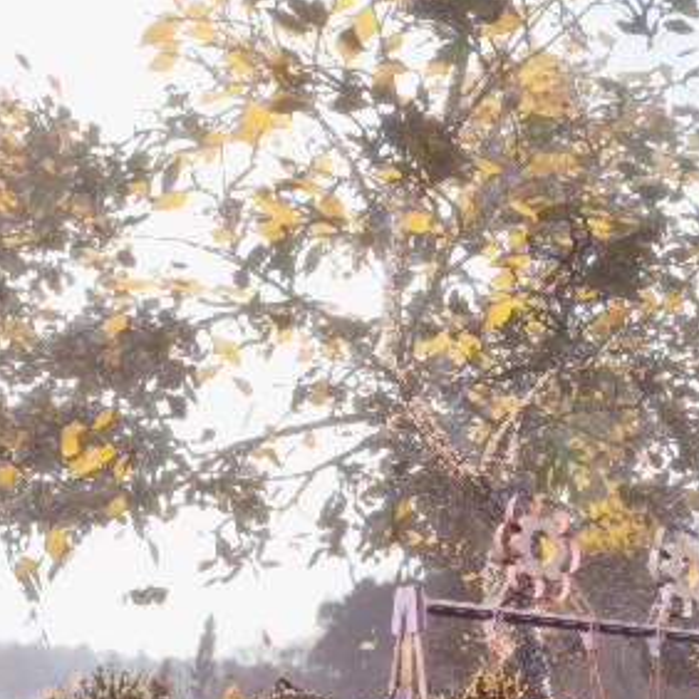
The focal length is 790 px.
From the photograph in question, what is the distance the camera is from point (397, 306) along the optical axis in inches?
954

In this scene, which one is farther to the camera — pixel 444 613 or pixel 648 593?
pixel 648 593

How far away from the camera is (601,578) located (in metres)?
57.6

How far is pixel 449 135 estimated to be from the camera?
2219 centimetres

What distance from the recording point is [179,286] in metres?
21.1

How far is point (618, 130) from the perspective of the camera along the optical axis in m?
20.5

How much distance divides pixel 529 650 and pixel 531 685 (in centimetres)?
115

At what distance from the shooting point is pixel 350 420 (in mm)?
23113

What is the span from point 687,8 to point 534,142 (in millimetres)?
6399

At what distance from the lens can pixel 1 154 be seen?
125 feet

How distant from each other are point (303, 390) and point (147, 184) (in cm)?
1971

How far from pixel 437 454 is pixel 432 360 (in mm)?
40505

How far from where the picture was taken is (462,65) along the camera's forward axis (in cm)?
2051

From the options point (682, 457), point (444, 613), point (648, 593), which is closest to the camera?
point (444, 613)

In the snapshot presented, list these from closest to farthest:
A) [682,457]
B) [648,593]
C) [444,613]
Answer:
1. [444,613]
2. [682,457]
3. [648,593]

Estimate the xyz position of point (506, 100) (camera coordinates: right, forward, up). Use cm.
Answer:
(384, 1872, 611)

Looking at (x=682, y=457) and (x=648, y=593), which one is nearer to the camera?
(x=682, y=457)

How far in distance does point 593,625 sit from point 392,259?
53.9 ft

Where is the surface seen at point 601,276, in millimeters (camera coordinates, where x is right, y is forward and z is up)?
(6465, 20023, 1954)

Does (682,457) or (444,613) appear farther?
(682,457)

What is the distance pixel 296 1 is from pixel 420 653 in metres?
14.9

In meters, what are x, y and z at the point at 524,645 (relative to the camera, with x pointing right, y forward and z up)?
(6.01, 27.72, -9.95)

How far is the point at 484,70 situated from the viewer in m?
21.0
